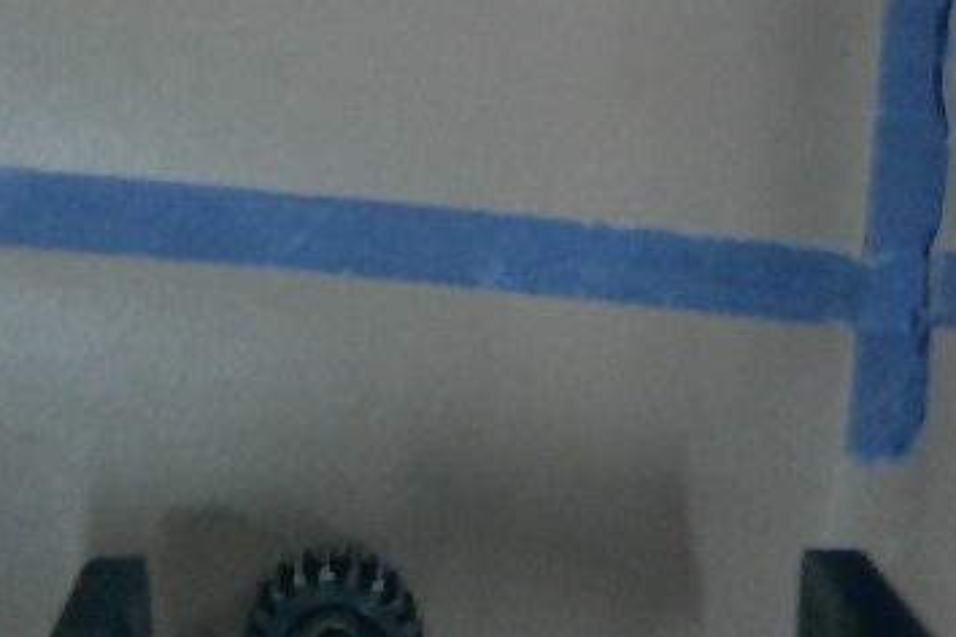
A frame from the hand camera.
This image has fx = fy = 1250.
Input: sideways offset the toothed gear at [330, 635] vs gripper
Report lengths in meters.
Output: Left by 0.017 m.
